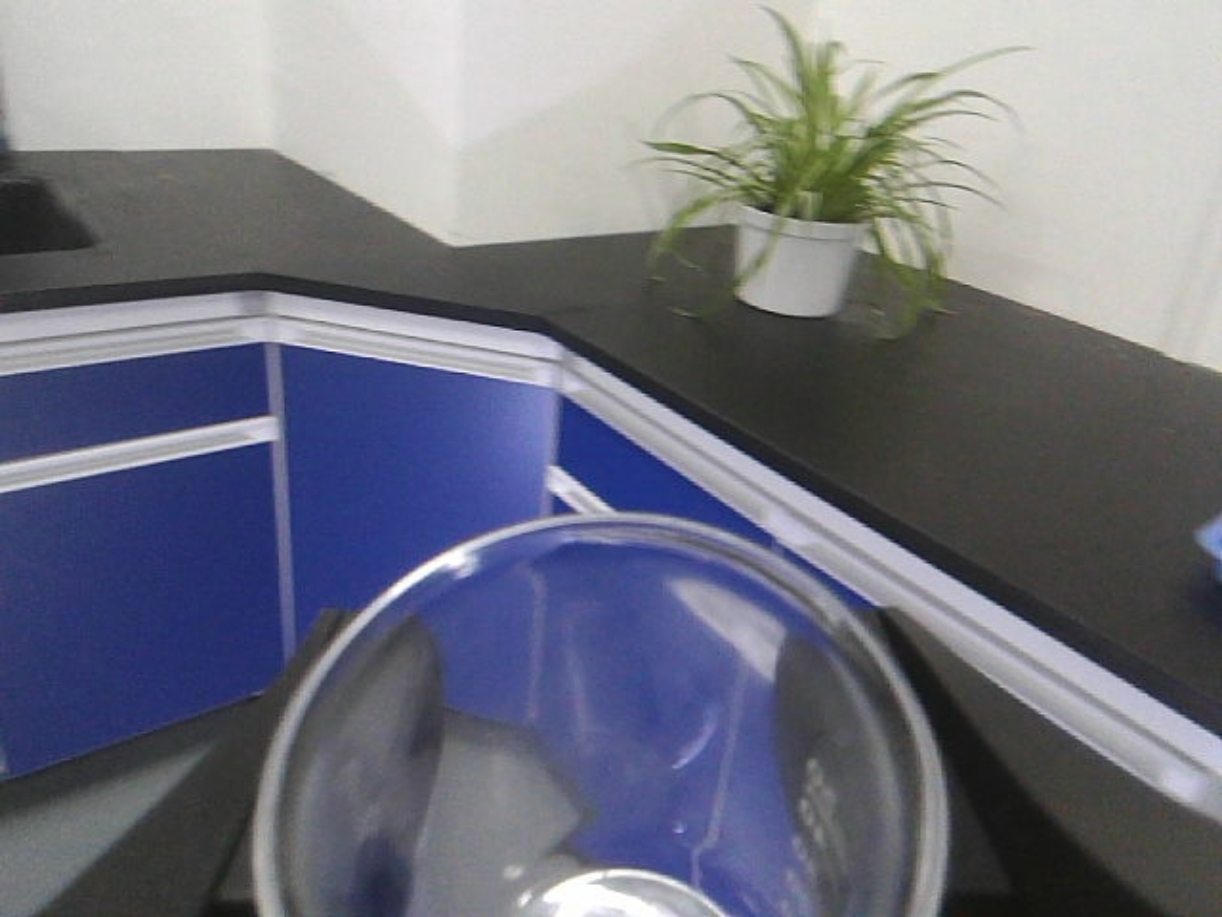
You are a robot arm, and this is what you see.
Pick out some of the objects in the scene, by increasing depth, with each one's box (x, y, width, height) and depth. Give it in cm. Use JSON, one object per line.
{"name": "blue object", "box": [1195, 514, 27, 67], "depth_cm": 74.1}
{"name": "blue kitchen cabinet", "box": [0, 344, 267, 118], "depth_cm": 111.9}
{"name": "potted green plant", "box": [647, 10, 367, 319], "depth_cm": 115.7}
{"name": "blue kitchen cabinet", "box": [0, 445, 283, 329], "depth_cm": 124.2}
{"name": "blue kitchen cabinet", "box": [283, 348, 275, 284], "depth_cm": 127.0}

